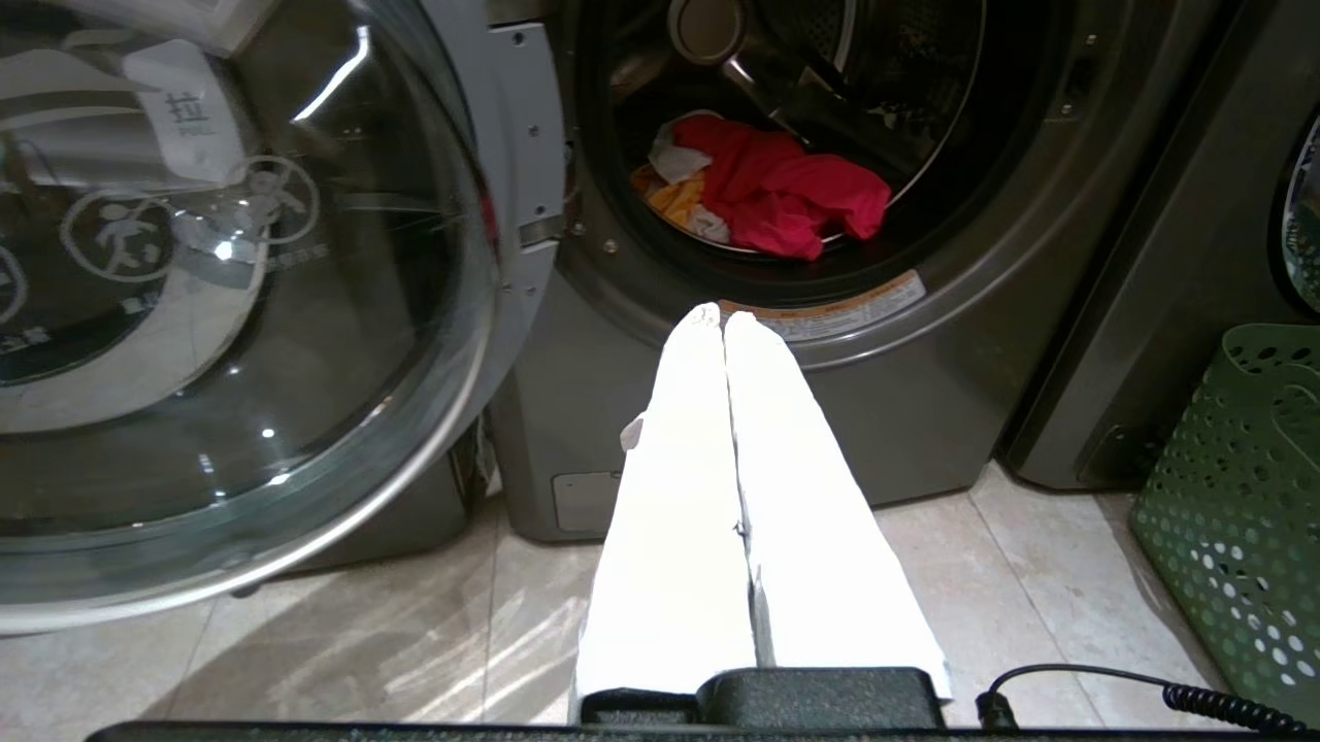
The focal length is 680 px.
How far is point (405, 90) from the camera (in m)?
0.402
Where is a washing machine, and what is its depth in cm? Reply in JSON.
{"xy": [1208, 266], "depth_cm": 70.3}
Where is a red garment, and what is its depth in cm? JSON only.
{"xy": [781, 192], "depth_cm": 75.2}
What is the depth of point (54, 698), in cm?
72.6
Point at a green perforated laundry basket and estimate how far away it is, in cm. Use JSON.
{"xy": [1225, 516], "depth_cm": 72.4}
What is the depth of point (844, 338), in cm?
72.5
